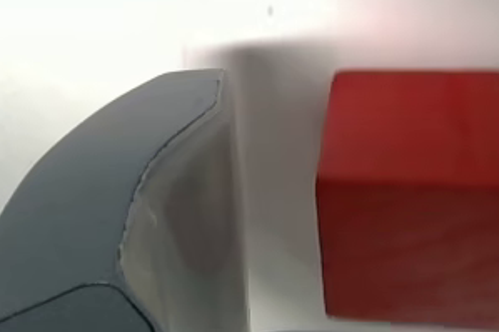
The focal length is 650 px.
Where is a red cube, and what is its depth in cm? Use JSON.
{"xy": [428, 181], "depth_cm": 11.6}
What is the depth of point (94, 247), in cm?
8.1
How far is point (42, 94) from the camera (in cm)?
17.6
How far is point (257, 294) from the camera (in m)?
0.20
